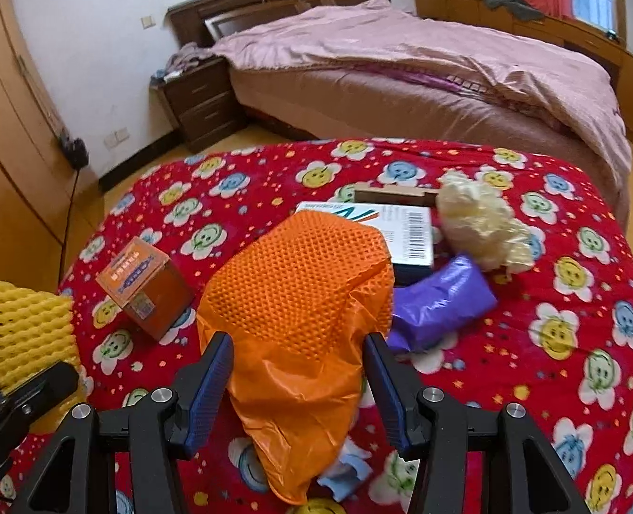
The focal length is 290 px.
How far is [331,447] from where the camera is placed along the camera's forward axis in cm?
9.5

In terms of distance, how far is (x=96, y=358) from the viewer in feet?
0.53

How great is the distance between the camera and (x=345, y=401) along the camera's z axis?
0.337 ft

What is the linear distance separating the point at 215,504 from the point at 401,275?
159 millimetres

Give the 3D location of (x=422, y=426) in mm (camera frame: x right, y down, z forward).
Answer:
(30, 47, 68)

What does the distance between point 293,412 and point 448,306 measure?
0.291 feet

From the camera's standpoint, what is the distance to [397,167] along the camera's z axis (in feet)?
0.79

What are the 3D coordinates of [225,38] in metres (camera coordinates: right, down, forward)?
(-0.557, -1.405, 1.409)

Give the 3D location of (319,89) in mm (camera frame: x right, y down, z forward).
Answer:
(19, -625, 963)

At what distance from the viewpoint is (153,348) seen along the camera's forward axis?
0.16 meters

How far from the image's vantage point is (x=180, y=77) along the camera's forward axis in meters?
1.26

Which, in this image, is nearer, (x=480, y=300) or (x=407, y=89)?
(x=480, y=300)

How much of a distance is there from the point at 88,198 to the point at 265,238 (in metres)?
1.58

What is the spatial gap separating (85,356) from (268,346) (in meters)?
0.18

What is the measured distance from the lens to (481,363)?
12.6cm

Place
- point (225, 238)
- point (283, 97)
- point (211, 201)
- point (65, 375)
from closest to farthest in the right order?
point (65, 375) → point (225, 238) → point (211, 201) → point (283, 97)

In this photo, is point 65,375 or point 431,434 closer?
point 431,434

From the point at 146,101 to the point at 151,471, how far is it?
2.07 m

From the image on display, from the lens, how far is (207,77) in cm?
134.7

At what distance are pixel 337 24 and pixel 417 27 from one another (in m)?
0.51

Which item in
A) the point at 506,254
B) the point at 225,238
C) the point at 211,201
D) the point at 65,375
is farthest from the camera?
the point at 211,201

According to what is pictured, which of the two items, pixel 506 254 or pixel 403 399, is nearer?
pixel 403 399

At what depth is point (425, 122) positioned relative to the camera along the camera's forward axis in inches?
27.73
